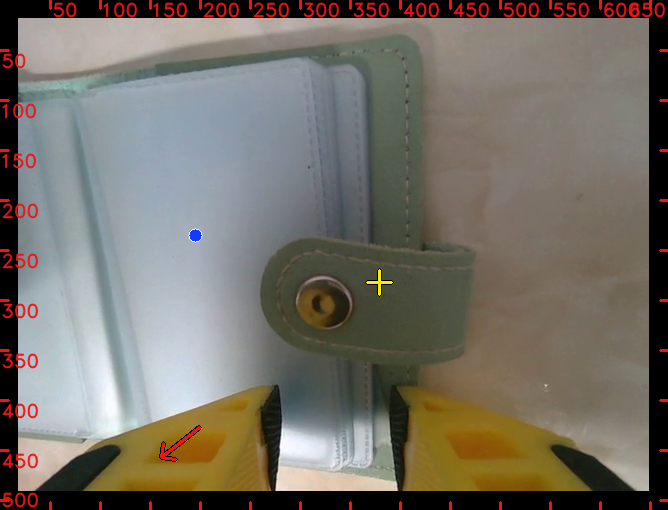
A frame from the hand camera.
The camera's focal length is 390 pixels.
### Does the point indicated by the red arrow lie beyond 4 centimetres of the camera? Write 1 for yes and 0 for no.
1

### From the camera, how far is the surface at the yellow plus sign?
about 6.9 centimetres

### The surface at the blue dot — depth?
about 8.9 centimetres

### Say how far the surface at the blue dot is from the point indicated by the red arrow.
about 4.6 centimetres

